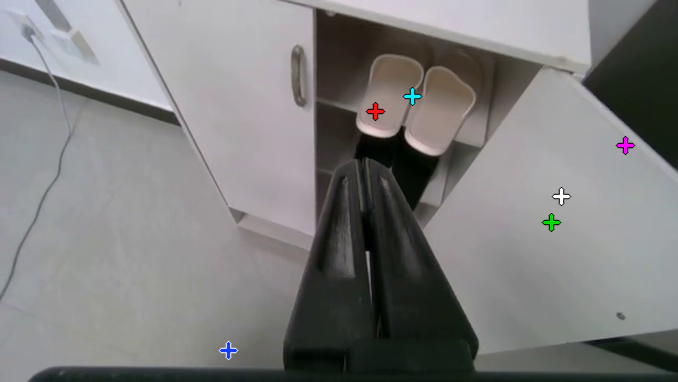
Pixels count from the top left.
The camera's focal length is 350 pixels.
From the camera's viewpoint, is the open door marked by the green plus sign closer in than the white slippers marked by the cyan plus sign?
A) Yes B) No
A) Yes
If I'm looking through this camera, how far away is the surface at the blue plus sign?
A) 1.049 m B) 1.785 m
A) 1.049 m
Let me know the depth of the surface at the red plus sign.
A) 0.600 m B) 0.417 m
A) 0.600 m
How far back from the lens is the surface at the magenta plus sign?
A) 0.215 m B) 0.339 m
B) 0.339 m
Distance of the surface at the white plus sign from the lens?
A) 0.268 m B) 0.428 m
B) 0.428 m
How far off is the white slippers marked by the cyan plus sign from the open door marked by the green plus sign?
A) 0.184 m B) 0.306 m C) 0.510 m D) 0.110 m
B) 0.306 m
